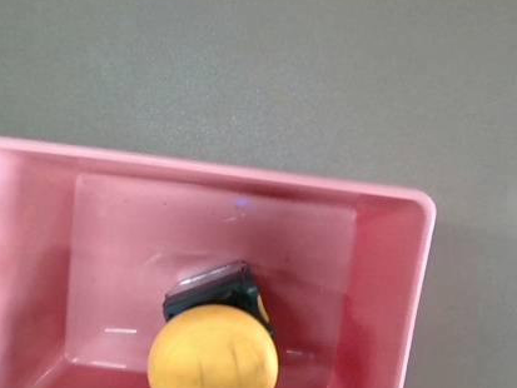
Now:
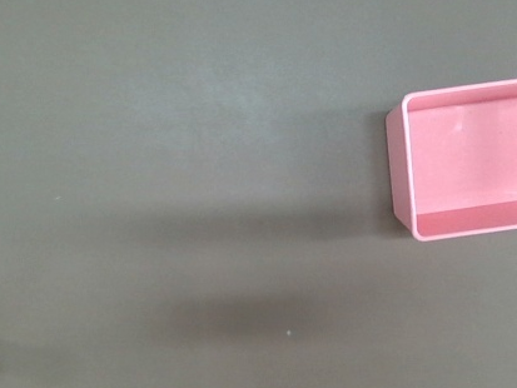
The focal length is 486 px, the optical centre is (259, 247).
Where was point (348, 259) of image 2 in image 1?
out of view
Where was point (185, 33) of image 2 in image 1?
out of view
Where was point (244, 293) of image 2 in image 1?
out of view
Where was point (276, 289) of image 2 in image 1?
out of view
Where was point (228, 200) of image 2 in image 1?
out of view
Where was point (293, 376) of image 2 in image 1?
out of view
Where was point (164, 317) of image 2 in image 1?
out of view
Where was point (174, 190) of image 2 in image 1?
out of view
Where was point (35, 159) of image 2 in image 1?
out of view
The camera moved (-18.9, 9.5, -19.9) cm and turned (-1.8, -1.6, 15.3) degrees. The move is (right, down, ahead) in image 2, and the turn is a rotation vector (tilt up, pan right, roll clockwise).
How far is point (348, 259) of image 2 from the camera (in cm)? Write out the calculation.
Match in image 1: out of view, so can't triangulate
Depth by eye ≈ 43.7 cm
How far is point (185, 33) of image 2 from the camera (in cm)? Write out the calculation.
Match in image 1: out of view, so can't triangulate
Depth by eye ≈ 39.8 cm
